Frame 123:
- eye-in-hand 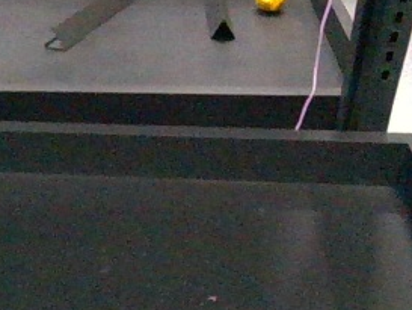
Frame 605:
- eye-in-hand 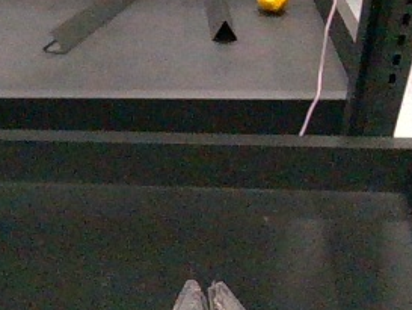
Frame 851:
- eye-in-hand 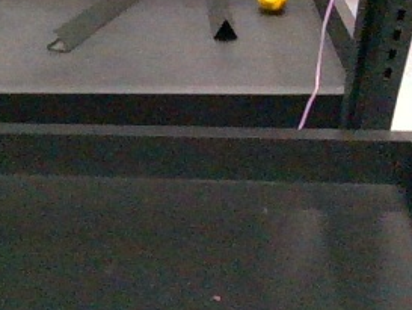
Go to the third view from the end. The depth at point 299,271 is 68.6 cm.
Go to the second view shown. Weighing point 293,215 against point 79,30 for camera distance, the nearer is point 293,215.
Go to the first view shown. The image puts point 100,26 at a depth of 126.5 cm.
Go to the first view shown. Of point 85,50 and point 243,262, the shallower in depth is point 243,262.
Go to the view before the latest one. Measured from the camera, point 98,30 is 123.3 cm away.
